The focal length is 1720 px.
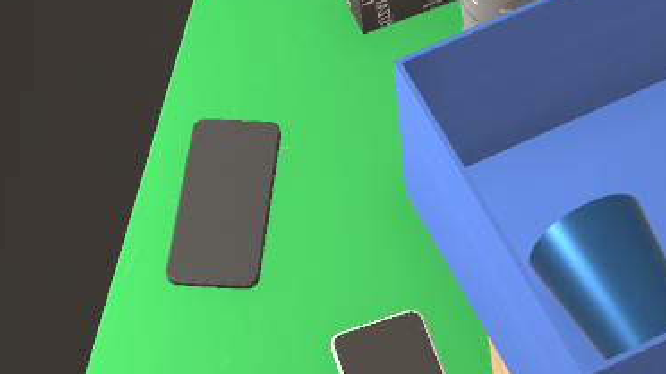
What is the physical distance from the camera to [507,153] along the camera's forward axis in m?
1.302

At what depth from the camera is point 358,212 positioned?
1.291 metres

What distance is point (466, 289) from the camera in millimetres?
1233

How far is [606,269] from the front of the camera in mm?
1153

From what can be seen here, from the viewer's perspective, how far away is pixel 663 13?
124.6 centimetres

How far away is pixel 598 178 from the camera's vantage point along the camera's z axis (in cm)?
128.4

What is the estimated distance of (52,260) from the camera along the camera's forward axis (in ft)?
4.395
